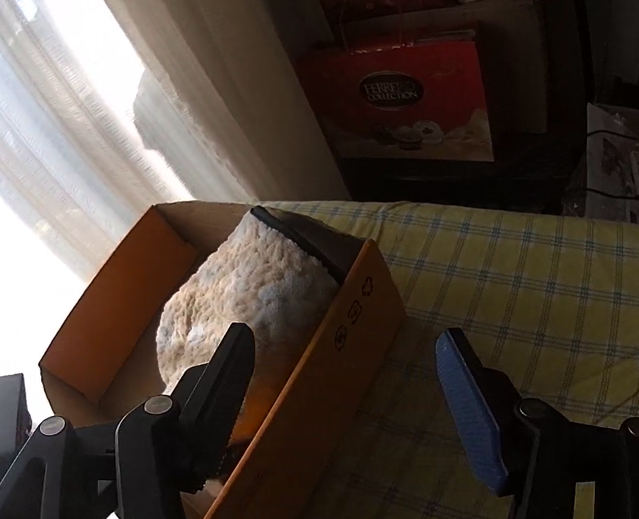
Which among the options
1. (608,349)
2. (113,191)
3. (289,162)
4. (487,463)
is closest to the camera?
(487,463)

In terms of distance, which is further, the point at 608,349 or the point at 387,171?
the point at 387,171

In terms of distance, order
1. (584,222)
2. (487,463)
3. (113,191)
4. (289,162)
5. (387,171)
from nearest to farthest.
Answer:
(487,463), (584,222), (113,191), (289,162), (387,171)

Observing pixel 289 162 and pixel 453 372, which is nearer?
pixel 453 372

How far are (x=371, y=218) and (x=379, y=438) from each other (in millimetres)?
217

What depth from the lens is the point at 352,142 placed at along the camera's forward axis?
72.4 cm

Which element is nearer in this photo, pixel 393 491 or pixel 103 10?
pixel 393 491

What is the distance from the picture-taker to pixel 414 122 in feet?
2.035

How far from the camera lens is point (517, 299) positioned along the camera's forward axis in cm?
27.3

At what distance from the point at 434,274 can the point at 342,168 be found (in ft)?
1.613

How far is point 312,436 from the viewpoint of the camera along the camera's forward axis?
0.743 feet

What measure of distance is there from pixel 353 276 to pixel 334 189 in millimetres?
481

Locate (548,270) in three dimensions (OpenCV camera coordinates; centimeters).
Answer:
(18.6, 1.2, 27.4)

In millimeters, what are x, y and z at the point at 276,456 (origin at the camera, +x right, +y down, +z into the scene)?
(-26, 113, 198)

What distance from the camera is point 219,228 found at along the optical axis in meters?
0.391

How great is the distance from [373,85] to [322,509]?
599 millimetres

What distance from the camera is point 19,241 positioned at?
41.4 centimetres

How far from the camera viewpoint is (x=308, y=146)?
608 mm

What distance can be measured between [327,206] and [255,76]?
0.223 metres

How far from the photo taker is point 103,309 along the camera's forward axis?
0.387 m

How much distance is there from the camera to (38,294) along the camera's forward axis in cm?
45.5

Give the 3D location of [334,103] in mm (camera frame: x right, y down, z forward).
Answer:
(25, -284, 661)

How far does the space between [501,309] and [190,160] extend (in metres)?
0.440
